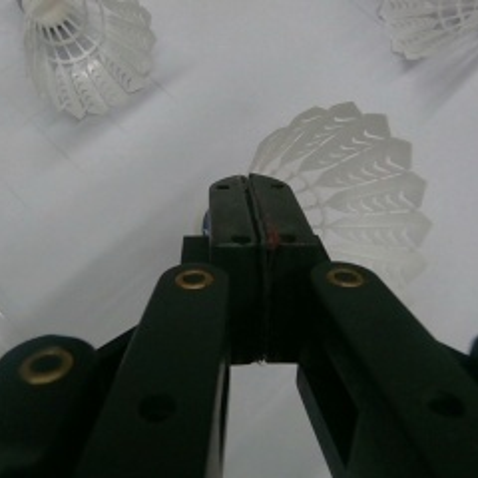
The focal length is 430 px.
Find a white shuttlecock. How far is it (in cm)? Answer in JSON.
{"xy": [90, 38], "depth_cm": 22.9}
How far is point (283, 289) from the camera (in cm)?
9.0
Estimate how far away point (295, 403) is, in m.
0.185
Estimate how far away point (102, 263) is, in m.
0.197
